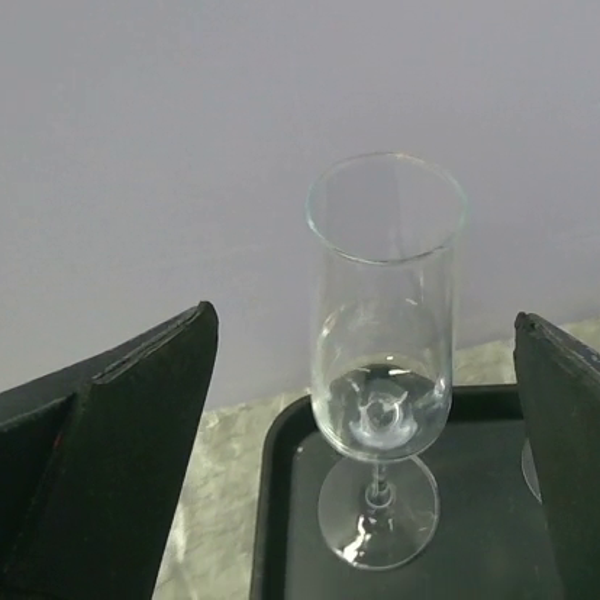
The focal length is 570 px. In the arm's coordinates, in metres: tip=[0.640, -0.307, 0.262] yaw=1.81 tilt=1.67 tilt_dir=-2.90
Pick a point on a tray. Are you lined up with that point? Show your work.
Tray: pixel (490, 550)
Going straight down, the gripper lands at: (362, 585)
Error right in the image ≈ 0.074 m
Error up in the image ≈ 0.019 m
Image right, in the arm's axes = (cos(yaw), sin(yaw)) = (cos(1.81), sin(1.81)) = (-0.237, 0.972)
Image up, in the arm's axes = (-sin(yaw), cos(yaw)) = (-0.972, -0.237)
Move = error right × image right + error up × image up = 0.074 × (-0.237, 0.972) + 0.019 × (-0.972, -0.237) = (-0.036, 0.067) m
Goal = tip + move = (0.640, -0.307) + (-0.036, 0.067) = (0.604, -0.240) m
Distance to move = √((-0.036)² + 0.067²) = 0.076 m
Lined up (within 0.02 m)? 0.076 ≥ 0.02, so no
